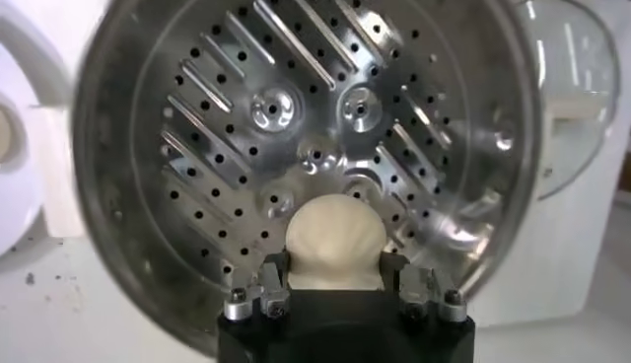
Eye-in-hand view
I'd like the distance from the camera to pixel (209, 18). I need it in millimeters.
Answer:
223
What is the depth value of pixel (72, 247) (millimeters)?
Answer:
385
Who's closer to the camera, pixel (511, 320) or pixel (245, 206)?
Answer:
pixel (245, 206)
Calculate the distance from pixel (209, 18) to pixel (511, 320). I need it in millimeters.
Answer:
638
